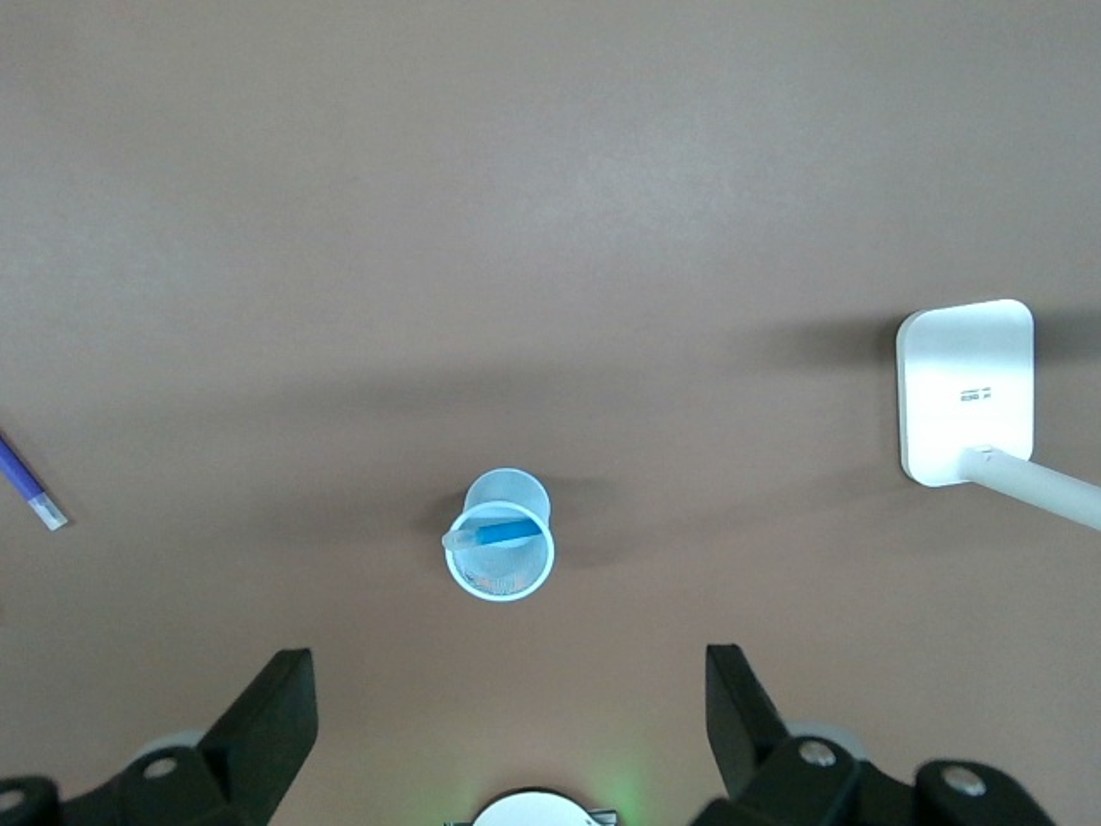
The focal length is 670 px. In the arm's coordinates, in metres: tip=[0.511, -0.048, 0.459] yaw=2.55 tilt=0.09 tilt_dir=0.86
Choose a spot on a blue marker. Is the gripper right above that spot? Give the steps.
Blue marker: at (456, 541)
Where the gripper would land: (542, 379)
Error right in the image ≈ -0.073 m
Error up in the image ≈ -0.123 m
Image right, in the arm's axes = (cos(yaw), sin(yaw)) = (cos(2.55), sin(2.55)) = (-0.830, 0.558)
Image up, in the arm's axes = (-sin(yaw), cos(yaw)) = (-0.558, -0.830)
Move = error right * image right + error up * image up = -0.073 * (-0.830, 0.558) + (-0.123) * (-0.558, -0.830) = (0.129, 0.061) m
Goal = tip + move = (0.511, -0.048) + (0.129, 0.061) = (0.640, 0.013) m
Distance to move = sqrt(0.129^2 + 0.061^2) = 0.143 m
Lined up (within 0.02 m)? 0.143 >= 0.02, so no
